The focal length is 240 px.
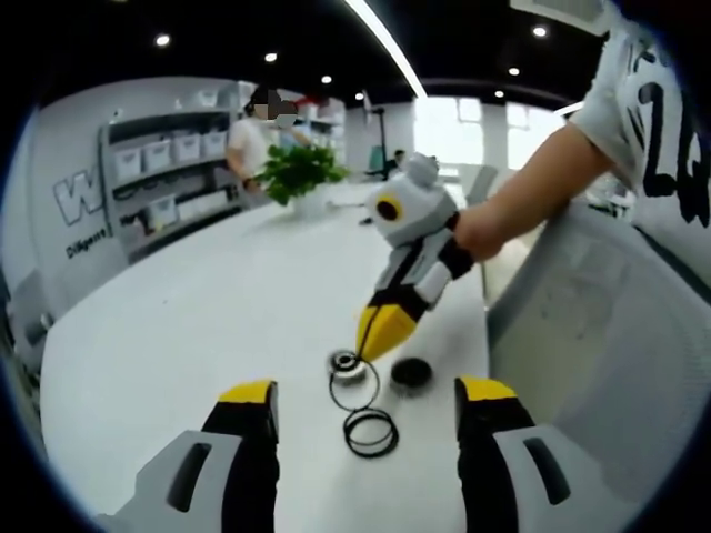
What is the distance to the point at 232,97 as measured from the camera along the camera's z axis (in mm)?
1787

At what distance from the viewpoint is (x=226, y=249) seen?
0.660 meters

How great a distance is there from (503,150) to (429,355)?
16.860 feet

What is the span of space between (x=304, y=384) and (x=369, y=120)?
7.237 feet

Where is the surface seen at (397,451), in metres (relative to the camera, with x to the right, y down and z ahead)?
(0.029, 0.149, 0.155)

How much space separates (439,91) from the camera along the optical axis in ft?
12.022

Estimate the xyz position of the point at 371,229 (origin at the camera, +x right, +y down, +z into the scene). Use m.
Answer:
(0.027, -0.131, 0.697)

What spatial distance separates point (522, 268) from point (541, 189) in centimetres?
12.6

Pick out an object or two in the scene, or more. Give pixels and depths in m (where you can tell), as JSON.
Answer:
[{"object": "wheel", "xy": [347, 364], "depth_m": 0.228}, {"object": "loose rings", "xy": [369, 431]}]

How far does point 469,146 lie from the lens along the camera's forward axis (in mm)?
3904

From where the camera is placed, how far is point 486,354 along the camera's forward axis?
24.1 cm

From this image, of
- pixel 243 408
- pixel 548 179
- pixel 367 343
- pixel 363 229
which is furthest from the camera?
pixel 363 229

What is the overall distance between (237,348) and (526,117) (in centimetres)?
569.6

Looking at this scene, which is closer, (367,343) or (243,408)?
(243,408)

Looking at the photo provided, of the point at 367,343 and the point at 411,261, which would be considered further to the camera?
the point at 411,261

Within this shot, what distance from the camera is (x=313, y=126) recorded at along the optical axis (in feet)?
11.429

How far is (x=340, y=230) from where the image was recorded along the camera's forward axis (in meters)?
0.710

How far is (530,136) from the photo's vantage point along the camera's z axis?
10.950 ft
